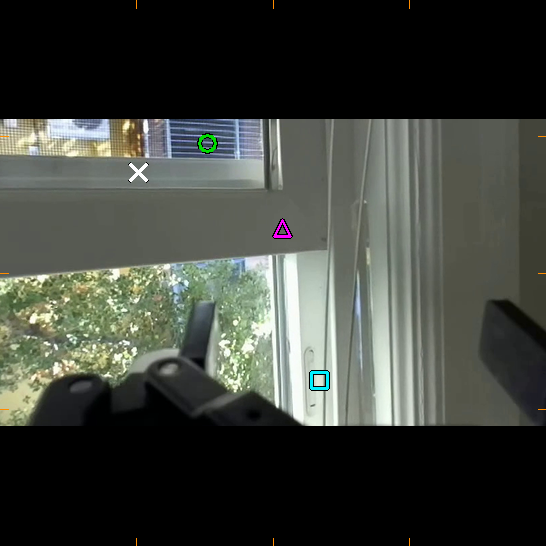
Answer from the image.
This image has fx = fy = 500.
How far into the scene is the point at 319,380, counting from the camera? 0.365 m
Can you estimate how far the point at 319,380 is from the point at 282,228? 0.123 m
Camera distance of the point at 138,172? 0.280 m
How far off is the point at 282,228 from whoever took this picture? 0.309 m
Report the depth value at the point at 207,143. 0.305 m
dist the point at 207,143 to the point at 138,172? 0.049 m
